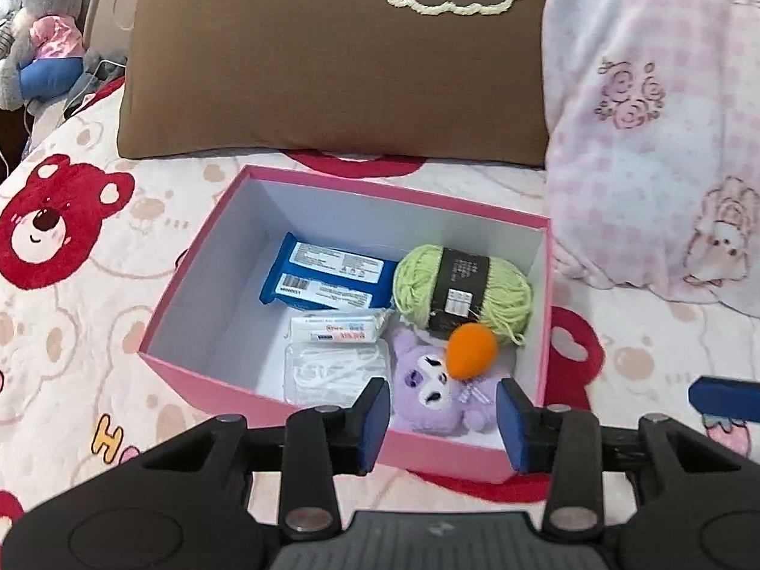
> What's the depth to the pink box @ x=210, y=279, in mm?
It's about 360 millimetres away.
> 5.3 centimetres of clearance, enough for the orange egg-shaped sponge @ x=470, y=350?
Yes.
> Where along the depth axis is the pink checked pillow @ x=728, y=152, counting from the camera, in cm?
Maybe 39.5 centimetres.
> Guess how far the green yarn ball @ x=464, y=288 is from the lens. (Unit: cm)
It's roughly 37.2 centimetres from the lens.
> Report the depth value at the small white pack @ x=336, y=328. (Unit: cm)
The depth is 36.3 centimetres.
